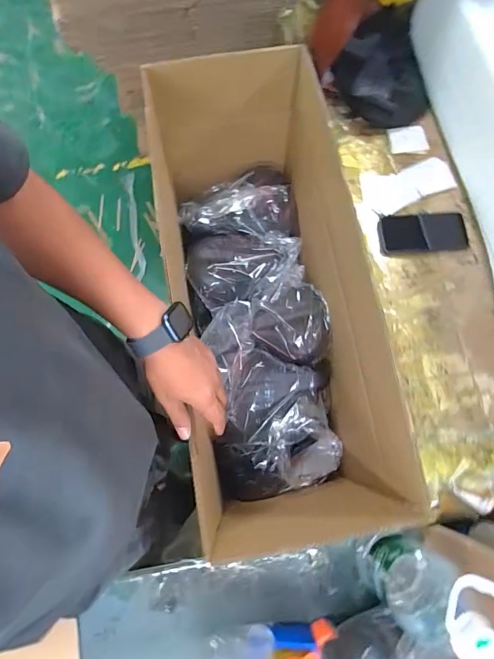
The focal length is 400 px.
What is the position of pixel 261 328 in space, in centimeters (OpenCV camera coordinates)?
(3.1, -0.2, 86.1)

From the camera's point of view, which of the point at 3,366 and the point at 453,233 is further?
the point at 453,233

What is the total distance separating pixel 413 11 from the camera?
79.5 cm

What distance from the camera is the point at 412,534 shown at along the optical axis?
63.3 cm

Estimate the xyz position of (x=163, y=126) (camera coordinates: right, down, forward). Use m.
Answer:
(-0.181, -0.442, 0.865)

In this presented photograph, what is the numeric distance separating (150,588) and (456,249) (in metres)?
0.827

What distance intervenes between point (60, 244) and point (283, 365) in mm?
547

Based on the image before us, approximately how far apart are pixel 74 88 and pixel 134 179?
0.546 metres

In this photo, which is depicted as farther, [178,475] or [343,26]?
[178,475]

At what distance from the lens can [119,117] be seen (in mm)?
1773

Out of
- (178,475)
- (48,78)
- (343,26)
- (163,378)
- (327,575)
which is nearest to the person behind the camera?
(163,378)

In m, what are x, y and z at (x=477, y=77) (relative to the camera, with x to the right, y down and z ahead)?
(0.479, -0.526, 0.829)

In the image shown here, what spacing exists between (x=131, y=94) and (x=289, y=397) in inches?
35.67

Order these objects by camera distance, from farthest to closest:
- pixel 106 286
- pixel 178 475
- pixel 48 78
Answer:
pixel 48 78 > pixel 178 475 > pixel 106 286

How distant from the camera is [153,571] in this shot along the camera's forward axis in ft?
2.305

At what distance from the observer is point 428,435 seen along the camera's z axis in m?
0.668

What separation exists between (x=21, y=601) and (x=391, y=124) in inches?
36.62

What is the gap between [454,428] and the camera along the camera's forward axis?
66.6 cm

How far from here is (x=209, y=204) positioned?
0.939 m

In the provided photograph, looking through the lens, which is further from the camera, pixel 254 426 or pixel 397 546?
pixel 254 426

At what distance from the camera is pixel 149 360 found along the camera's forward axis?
0.447 meters

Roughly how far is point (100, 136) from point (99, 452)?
1857mm

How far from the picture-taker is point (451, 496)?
642 millimetres
